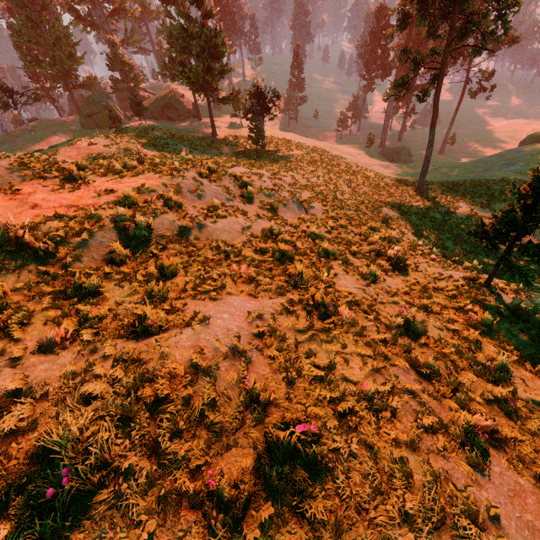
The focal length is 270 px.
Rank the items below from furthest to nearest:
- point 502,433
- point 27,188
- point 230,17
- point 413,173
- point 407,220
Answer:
1. point 230,17
2. point 413,173
3. point 407,220
4. point 27,188
5. point 502,433

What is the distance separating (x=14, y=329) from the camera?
443 cm

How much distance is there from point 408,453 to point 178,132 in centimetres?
3995

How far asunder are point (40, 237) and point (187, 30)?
32.0 meters

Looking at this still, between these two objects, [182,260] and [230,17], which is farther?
[230,17]

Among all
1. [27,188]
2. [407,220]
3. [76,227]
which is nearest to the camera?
[76,227]

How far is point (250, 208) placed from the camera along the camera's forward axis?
11.4 m

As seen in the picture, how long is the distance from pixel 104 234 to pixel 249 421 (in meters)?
6.08

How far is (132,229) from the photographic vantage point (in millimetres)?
7105

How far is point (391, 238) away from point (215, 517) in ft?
37.3

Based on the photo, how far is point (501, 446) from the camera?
3607mm

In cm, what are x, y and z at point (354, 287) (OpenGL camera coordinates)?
(213, -43, -679)

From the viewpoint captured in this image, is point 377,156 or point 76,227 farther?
point 377,156

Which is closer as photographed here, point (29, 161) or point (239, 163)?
point (29, 161)

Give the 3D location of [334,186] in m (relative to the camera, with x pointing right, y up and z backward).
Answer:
(5.66, 7.29, -23.67)

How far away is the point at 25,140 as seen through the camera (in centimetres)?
3881

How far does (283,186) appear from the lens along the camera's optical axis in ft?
51.1

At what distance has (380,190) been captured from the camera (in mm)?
26906

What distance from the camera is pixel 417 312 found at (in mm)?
6230

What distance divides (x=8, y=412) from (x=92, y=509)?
5.30ft

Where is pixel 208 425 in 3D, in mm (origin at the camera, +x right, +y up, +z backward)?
(-663, -1687, -2926)

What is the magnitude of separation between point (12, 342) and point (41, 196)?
7016 mm

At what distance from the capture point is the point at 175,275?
6.37 meters
